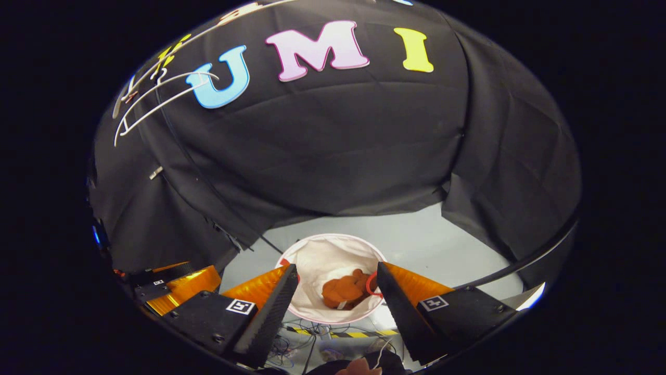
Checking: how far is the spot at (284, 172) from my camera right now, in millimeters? 786
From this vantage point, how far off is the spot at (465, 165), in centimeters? 75.5
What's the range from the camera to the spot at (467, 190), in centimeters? 81.8
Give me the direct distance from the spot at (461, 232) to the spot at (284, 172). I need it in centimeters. 123.6
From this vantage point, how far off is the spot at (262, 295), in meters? 0.086
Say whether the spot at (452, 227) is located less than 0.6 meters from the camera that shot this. No
